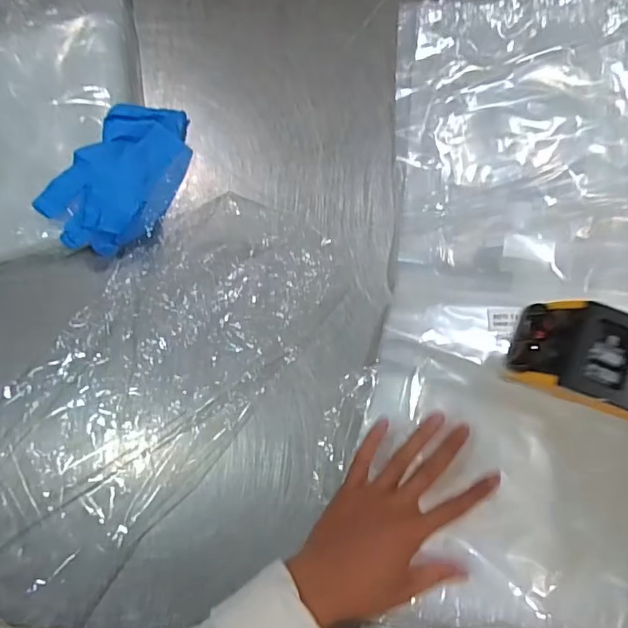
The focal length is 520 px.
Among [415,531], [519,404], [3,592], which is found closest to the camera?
[415,531]

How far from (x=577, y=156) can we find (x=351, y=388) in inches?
12.49

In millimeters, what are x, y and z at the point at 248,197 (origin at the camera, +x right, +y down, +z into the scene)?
(-68, -119, 555)

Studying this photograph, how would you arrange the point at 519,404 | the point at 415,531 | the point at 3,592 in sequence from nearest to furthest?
1. the point at 415,531
2. the point at 519,404
3. the point at 3,592

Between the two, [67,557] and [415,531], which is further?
[67,557]

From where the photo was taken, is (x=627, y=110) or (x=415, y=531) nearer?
(x=415, y=531)

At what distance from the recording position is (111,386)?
1.739 ft

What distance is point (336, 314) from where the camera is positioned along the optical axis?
519 mm

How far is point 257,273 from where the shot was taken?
1.774ft

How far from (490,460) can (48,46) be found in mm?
608

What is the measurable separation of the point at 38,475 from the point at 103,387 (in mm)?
109

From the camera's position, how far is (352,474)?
0.418 m

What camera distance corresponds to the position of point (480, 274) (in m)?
0.501

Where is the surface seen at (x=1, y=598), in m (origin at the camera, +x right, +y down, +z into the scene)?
(-0.297, 0.271, 0.483)

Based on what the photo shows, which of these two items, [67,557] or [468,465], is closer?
[468,465]

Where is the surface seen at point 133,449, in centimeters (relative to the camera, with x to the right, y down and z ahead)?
(-17.9, 13.5, 51.3)

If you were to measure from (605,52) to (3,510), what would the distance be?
74.8cm

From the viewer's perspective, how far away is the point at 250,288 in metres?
0.537

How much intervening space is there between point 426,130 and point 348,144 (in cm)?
8.1

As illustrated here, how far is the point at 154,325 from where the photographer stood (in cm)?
54.0

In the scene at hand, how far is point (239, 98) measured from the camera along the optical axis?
584 millimetres

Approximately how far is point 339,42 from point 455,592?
1.817ft

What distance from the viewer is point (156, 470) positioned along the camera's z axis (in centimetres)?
50.7
